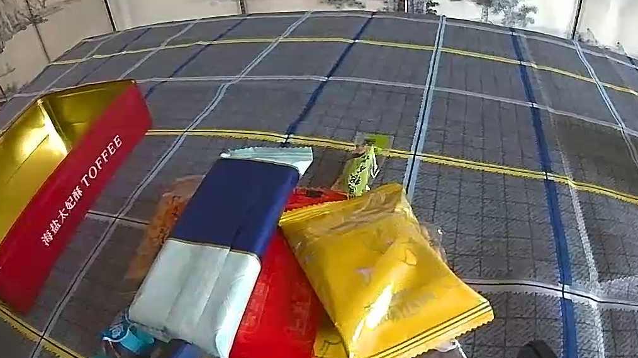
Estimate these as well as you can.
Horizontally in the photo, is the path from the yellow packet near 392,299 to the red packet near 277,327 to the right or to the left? Left
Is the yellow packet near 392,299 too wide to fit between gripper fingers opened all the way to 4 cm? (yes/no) Yes
